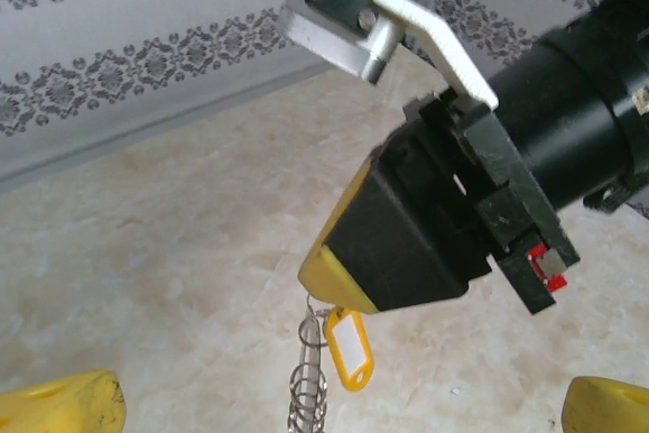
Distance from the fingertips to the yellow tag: 11.6 cm.
